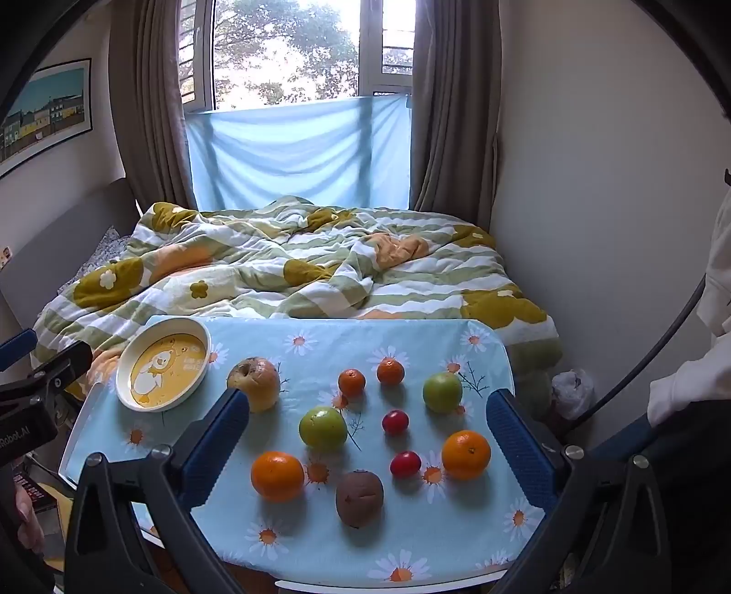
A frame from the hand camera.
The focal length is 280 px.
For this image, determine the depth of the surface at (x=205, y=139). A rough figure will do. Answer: 1225 millimetres.
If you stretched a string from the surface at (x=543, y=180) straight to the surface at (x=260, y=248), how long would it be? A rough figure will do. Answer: 1109 millimetres.
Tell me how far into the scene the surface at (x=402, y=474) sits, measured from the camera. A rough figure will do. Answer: 274 millimetres.
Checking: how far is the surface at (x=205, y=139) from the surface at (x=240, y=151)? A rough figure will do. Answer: 254 millimetres.
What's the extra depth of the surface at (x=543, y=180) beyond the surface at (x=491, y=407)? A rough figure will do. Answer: 705 millimetres.
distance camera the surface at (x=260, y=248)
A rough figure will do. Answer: 988 millimetres.
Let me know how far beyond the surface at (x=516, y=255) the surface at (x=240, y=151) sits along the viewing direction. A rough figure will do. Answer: 218 millimetres.
